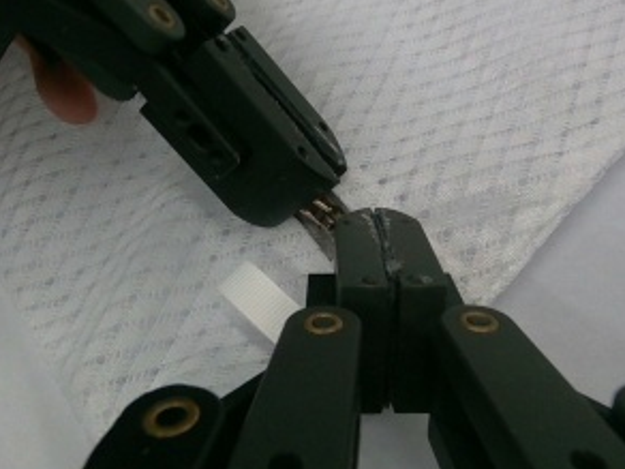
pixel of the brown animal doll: Not in the image
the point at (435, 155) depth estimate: 12 centimetres
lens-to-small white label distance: 12 centimetres
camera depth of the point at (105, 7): 8 centimetres
